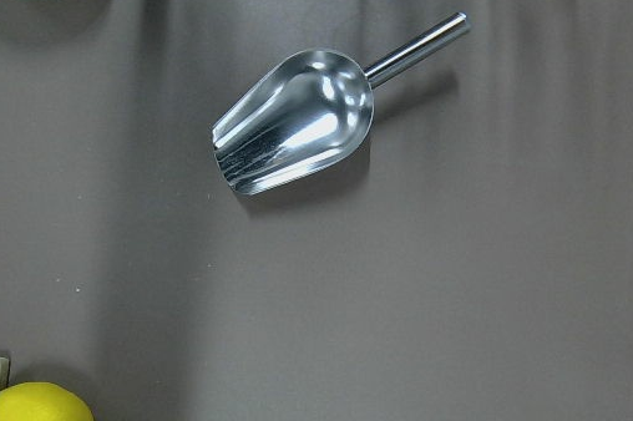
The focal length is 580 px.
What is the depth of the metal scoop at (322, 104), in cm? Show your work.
Real size ≈ 23.9 cm
Endpoints: (219, 166), (467, 17)
Size in pixels = √((467 − 219)² + (166 − 17)²) = 289 px
Depth = focal length × real size / size in pixels = 580 × 23.9 / 289 = 48.0 cm
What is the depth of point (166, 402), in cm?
50.9
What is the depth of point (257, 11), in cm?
52.7
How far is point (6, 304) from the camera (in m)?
0.513
